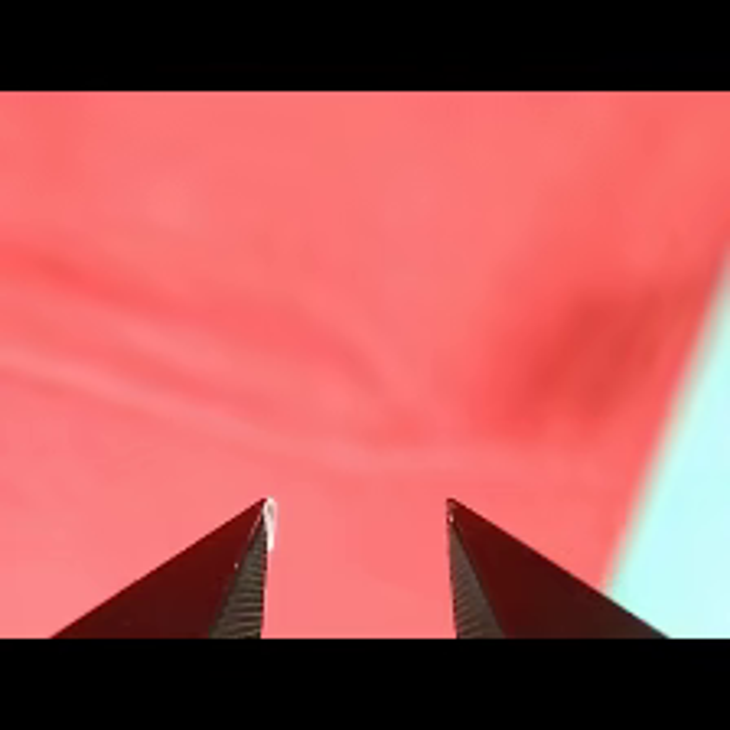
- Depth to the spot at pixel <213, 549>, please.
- Approx. 13.8 cm
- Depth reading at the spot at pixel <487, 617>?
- Approx. 13.3 cm
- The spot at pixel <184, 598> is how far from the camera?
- Approx. 11.8 cm
